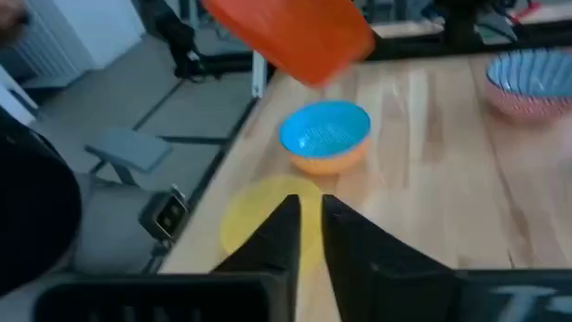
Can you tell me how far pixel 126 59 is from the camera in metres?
4.143

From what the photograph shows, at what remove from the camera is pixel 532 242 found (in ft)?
0.935

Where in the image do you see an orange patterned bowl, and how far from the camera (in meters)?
(324,161), 0.357 meters

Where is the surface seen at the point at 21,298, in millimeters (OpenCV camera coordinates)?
(-437, 227, 496)

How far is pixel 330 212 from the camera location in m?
0.091

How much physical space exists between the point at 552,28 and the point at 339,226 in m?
0.696

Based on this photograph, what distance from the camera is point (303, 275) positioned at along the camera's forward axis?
0.312 meters

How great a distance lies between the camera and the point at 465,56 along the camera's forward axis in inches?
21.91

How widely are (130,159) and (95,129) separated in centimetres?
252.1

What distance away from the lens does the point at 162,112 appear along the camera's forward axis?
9.042 feet

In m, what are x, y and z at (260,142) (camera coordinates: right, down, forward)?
(-0.042, -0.030, 0.501)

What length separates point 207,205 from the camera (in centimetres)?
41.9

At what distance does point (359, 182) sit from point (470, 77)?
0.299 m

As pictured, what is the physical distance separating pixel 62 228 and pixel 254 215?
44.6 centimetres

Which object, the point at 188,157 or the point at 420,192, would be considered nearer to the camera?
the point at 420,192

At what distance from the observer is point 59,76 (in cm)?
371.2

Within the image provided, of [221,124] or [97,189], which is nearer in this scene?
[97,189]

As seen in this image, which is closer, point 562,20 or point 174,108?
point 562,20
